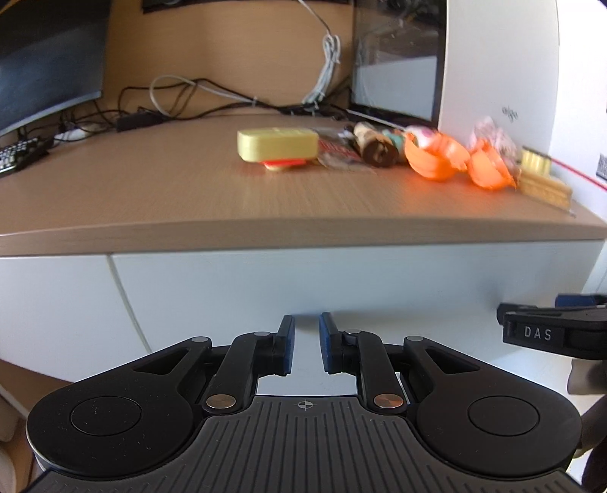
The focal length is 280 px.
> Quick one: the brown roll @ <375, 145> or pixel <242, 87>, which is farther out from the camera?
pixel <242, 87>
> How much farther from the camera is the yellow block @ <277, 143> than the desk @ <151, 197>?
~0.032m
> Which is at less depth: pixel <328, 126> or pixel <198, 256>?
pixel <198, 256>
> Which sits closer to the camera, pixel <132, 119> or pixel <279, 295>, in this frame?
pixel <279, 295>
> How far is pixel <281, 294> from where the picture was taken?
~0.151m
